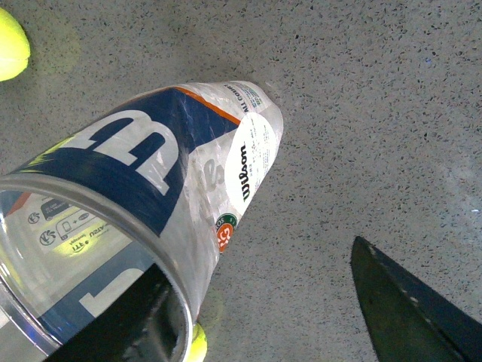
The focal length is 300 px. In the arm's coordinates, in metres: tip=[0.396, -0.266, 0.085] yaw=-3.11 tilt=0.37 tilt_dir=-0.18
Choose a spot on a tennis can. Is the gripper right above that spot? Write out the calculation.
Tennis can: at (162, 161)
Where the gripper would land: (325, 128)
Gap right in the image ≈ -0.029 m
Gap up in the image ≈ 0.031 m (as if seen from straight overhead; perspective puts the point's pixel below the landing spot)
Image right, in the arm's axes = (cos(yaw), sin(yaw)) = (cos(-3.11), sin(-3.11)) = (-1.000, -0.032)
Image up, in the arm's axes = (-sin(yaw), cos(yaw)) = (0.032, -1.000)
Move = gap right * image right + gap up * image up = -0.029 * (-1.000, -0.032) + 0.031 * (0.032, -1.000) = (0.030, -0.030) m
Target = tip + move = (0.396, -0.266) + (0.030, -0.030) = (0.426, -0.296) m
Length of the move = sqrt(0.030^2 + (-0.030)^2) = 0.042 m
Lined up (within 0.02 m)? 0.042 >= 0.02, so no
